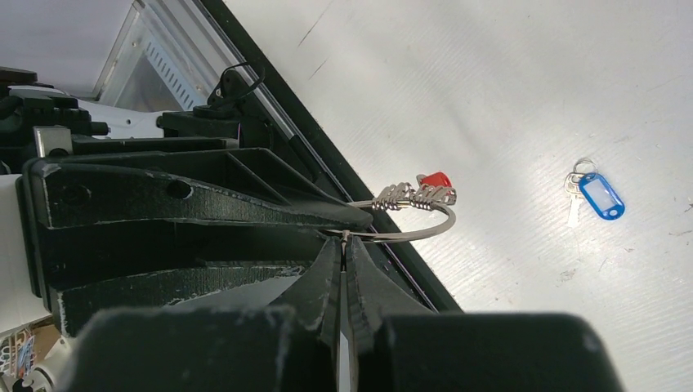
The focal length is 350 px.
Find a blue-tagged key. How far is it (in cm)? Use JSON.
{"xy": [602, 198], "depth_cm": 32.9}
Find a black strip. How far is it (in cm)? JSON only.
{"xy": [220, 15], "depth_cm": 47.7}
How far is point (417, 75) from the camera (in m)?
0.38
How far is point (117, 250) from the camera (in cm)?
13.6
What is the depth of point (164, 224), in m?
0.14
